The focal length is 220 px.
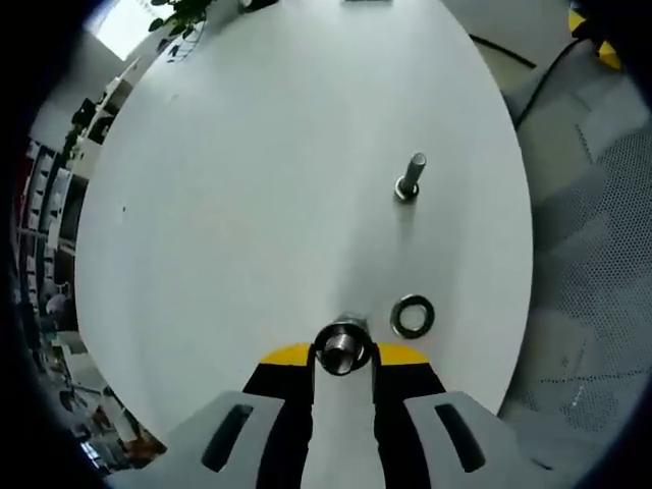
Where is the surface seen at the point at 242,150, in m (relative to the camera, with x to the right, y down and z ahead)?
(-0.109, -0.111, 0.208)

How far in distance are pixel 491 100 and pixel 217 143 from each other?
1.161 feet

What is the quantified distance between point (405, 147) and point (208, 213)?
216 millimetres

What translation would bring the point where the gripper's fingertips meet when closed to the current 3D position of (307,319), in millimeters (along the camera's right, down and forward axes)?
(-25, 9, 53)

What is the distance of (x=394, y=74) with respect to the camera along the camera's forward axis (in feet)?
0.64

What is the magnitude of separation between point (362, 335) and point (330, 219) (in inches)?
3.96

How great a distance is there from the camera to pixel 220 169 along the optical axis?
20.9 centimetres

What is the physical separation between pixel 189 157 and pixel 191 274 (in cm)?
15.9

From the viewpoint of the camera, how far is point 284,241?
18.7 centimetres

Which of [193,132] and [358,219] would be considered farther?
[193,132]

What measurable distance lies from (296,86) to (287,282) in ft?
0.77

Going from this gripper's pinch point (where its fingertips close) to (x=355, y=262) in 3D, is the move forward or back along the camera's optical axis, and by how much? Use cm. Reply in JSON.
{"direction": "forward", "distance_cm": 5.2}

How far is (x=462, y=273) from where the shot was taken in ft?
0.53

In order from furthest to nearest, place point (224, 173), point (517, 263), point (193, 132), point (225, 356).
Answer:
point (193, 132), point (224, 173), point (225, 356), point (517, 263)

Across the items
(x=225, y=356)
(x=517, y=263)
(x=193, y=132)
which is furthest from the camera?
(x=193, y=132)

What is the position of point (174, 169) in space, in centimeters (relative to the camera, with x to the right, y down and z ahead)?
(-23.4, -11.3, 22.6)

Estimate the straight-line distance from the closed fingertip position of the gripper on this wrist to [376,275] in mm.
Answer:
65

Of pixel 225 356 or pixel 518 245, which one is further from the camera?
pixel 225 356

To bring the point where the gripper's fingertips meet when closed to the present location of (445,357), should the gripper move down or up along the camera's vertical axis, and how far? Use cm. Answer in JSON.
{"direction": "down", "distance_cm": 4.4}

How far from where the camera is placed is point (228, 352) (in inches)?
7.24

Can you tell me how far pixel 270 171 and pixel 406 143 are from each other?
13.6cm

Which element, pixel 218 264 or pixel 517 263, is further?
pixel 218 264

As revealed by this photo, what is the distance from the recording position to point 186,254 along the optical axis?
204 millimetres

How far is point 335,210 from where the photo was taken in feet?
0.60

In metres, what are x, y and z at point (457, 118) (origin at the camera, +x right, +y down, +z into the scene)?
(0.128, -0.142, 0.178)

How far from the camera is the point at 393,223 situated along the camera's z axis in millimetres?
176

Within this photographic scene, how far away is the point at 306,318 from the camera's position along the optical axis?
0.581ft
